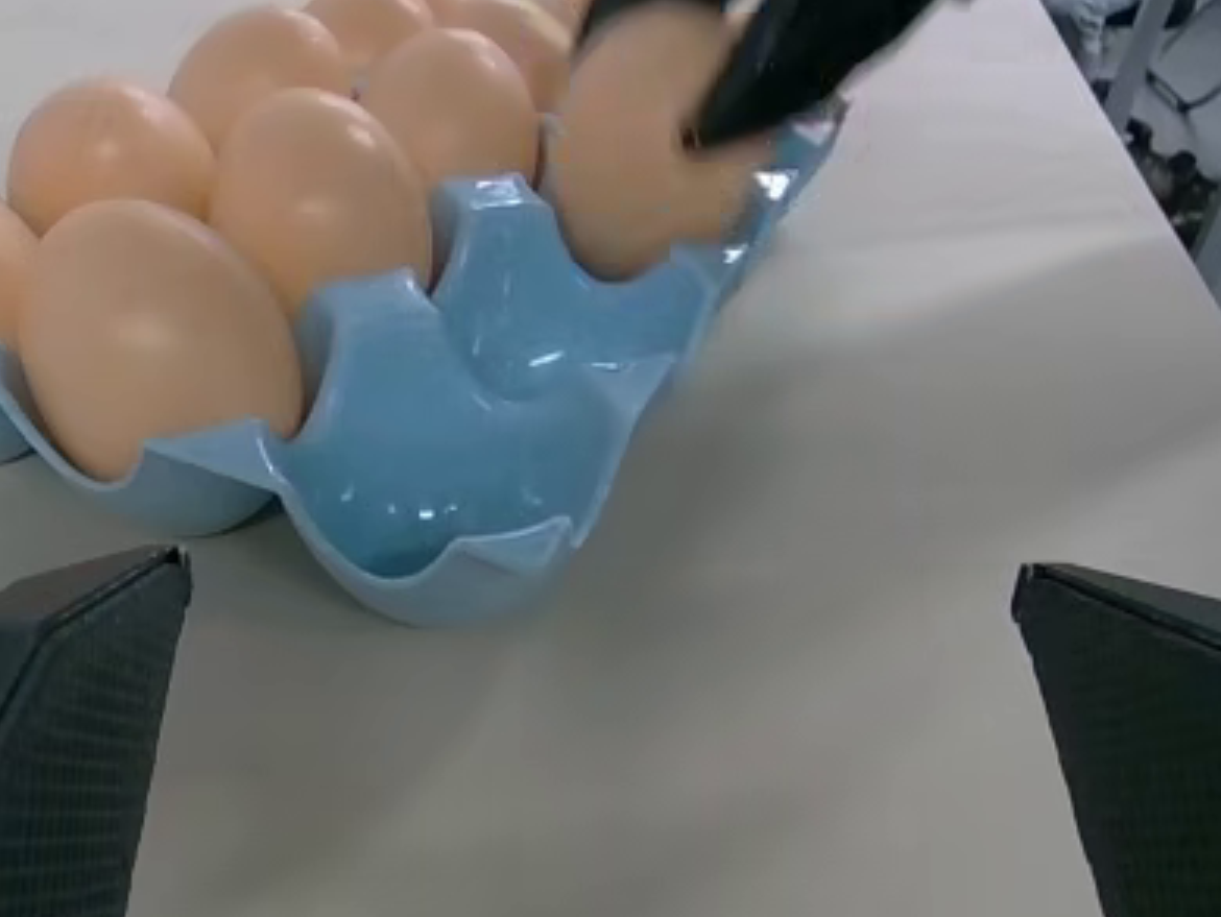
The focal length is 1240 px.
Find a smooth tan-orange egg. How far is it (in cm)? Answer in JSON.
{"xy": [154, 339], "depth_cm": 16.8}
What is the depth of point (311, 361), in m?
0.19
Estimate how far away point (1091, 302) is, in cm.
29.8
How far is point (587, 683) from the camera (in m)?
0.18
